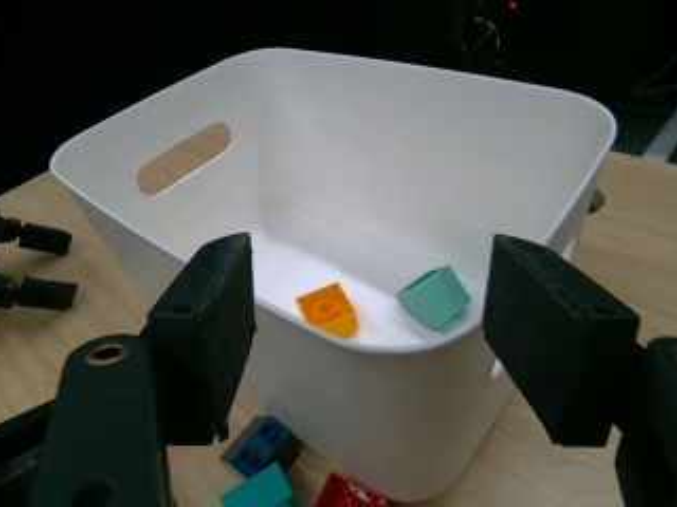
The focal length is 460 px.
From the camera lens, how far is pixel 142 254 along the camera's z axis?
0.21 m

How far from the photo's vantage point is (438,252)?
34.4cm

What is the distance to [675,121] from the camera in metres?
1.55

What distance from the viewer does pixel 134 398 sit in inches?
2.30

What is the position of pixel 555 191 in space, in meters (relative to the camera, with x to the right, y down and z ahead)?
(0.118, -0.034, 0.251)

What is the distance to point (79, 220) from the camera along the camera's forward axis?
47.7cm

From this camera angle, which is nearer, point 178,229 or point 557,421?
point 557,421

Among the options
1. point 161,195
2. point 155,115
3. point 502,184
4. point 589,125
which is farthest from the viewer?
point 161,195

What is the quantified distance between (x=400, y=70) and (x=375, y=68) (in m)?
0.02

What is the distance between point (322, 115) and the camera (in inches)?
13.41

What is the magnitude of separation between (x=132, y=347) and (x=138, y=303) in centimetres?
33.3

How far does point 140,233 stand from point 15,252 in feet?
1.16

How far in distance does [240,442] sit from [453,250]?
0.19m

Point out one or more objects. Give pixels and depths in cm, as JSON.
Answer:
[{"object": "orange block", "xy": [328, 309], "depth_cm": 30.9}, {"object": "bin", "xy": [331, 64], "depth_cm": 30.9}, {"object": "teal block", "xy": [434, 296], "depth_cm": 29.5}]

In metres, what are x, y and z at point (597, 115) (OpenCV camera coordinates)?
(0.119, -0.064, 0.211)

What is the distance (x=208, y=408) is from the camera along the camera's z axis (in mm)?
75

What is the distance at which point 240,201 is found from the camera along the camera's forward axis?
0.38 metres

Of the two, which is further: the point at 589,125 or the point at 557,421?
the point at 589,125
